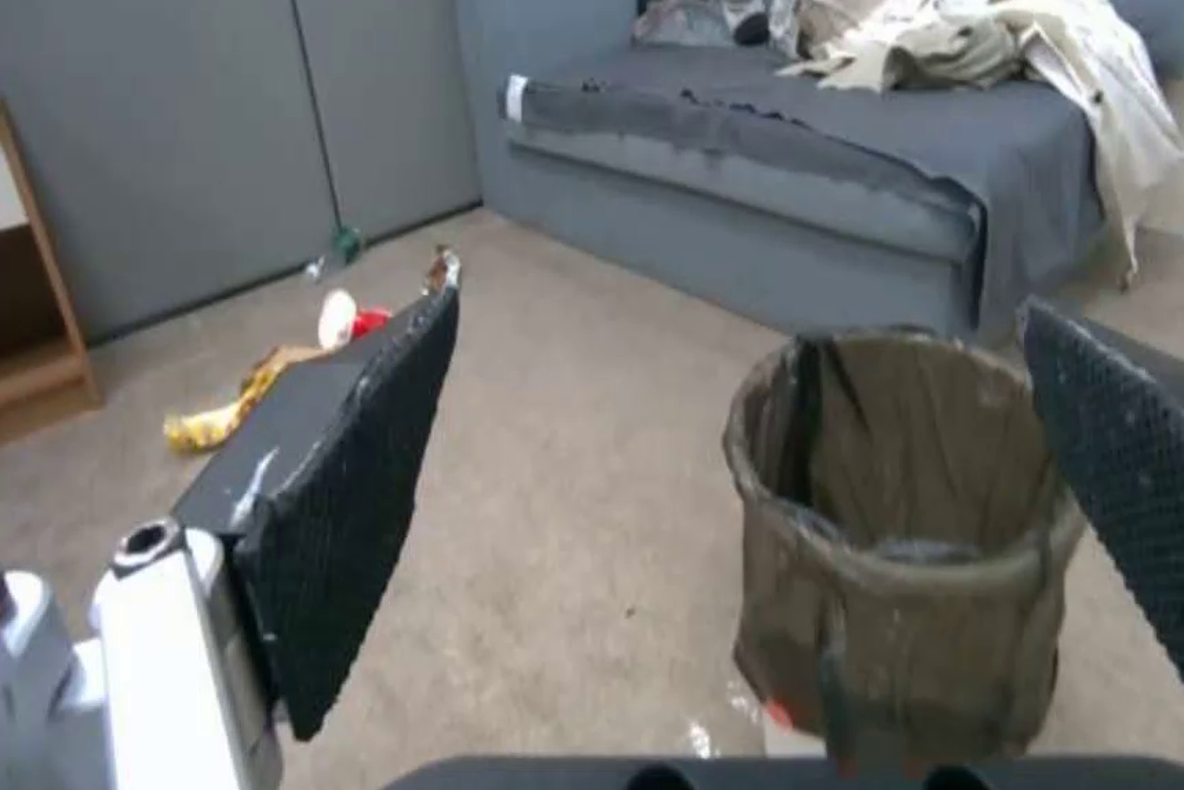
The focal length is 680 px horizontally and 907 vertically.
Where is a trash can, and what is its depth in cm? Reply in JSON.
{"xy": [915, 521], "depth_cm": 61.2}
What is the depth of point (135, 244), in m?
1.46
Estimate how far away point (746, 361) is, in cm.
114.1
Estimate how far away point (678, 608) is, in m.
0.73
